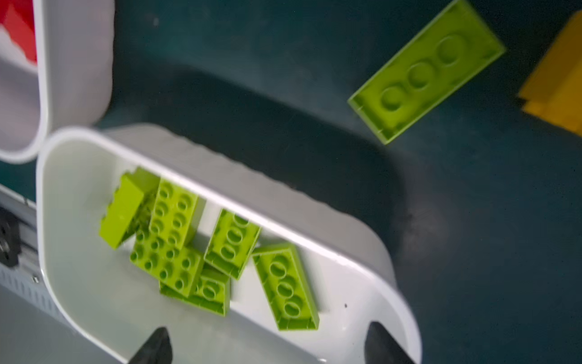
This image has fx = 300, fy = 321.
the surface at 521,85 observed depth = 0.160 m
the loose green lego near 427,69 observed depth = 0.159 m
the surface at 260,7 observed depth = 0.174 m
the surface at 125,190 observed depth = 0.206 m
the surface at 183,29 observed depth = 0.188 m
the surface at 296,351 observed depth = 0.241 m
